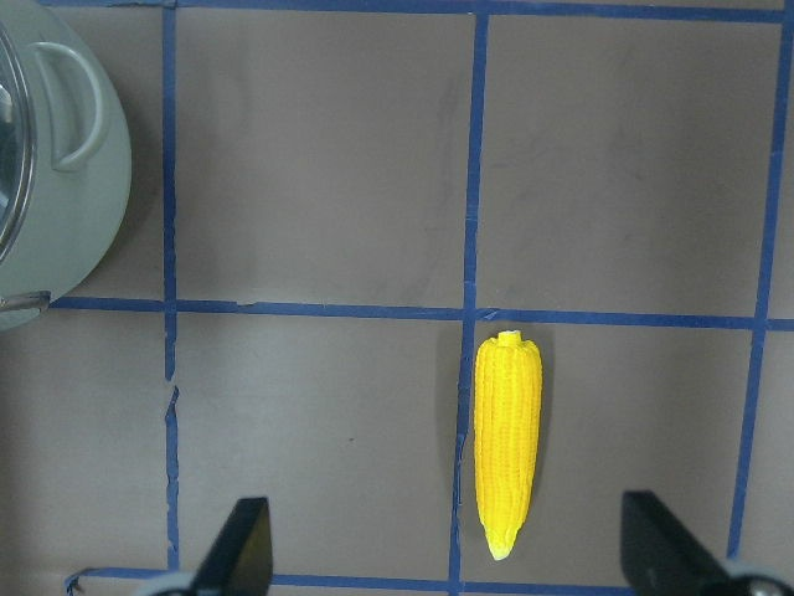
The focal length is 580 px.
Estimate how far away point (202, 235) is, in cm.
46.1
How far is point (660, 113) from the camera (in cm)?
44.3
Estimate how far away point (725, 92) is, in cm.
44.1
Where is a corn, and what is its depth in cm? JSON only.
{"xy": [509, 373], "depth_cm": 42.6}
